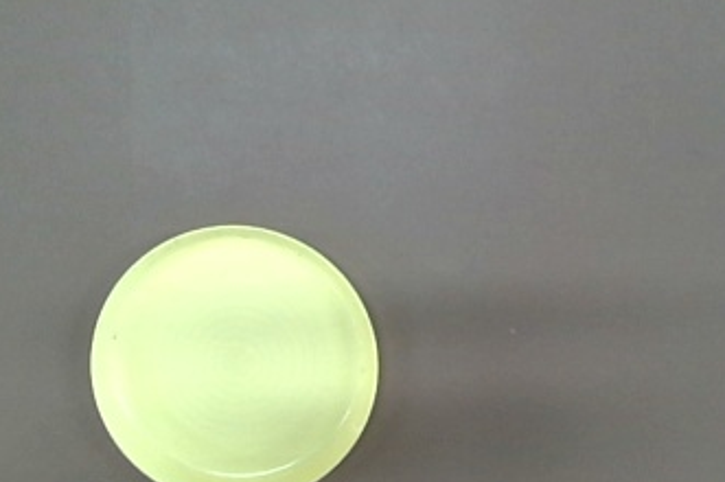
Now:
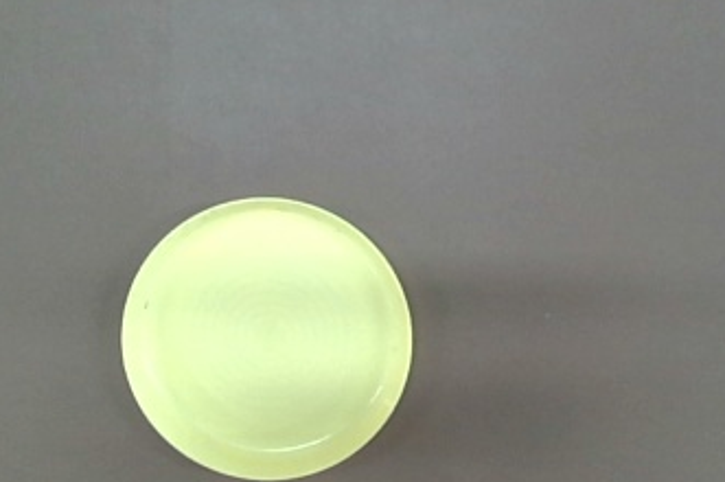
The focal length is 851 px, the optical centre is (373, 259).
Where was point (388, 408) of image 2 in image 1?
[357, 430]
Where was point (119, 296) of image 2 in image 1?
[87, 328]
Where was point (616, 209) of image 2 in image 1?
[575, 223]
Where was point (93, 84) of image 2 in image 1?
[55, 121]
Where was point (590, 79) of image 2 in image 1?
[543, 97]
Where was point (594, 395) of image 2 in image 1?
[562, 409]
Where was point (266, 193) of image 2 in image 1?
[228, 221]
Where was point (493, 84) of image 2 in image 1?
[448, 105]
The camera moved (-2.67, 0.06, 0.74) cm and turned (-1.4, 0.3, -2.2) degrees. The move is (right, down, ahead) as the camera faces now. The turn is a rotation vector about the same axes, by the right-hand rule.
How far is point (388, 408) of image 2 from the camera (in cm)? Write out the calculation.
Same point in image 1: (357, 430)
Lens distortion: small
Without the rotation = (357, 430) rotated by (1.4, -0.3, 2.2) degrees = (347, 408)
Parallax in x = 347 - 388 = -41 px
Pixels from centre = 347 - 373 = -26 px
Depth = (focal length * move right - pixels from centre * move ahead) / parallax = (851 * (-2.67) - (-26) * 0.74) / (-41) = (-2272.17 - (-19.24)) / (-41) = -2252.93 / (-41) = 54.9 cm
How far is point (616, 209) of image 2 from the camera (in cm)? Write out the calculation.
Same point in image 1: (575, 223)
Lens distortion: small
Without the rotation = (575, 223) rotated by (1.4, -0.3, 2.2) degrees = (572, 210)
Parallax in x = 572 - 616 = -44 px
Pixels from centre = 572 - 373 = 199 px
Depth = (focal length * move right - pixels from centre * move ahead) / parallax = (851 * (-2.67) - 199 * 0.74) / (-44) = (-2272.17 - 147.26) / (-44) = -2419.43 / (-44) = 55.0 cm
